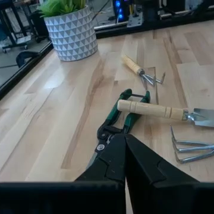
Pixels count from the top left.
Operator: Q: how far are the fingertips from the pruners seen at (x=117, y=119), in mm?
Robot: Something like 198 mm.
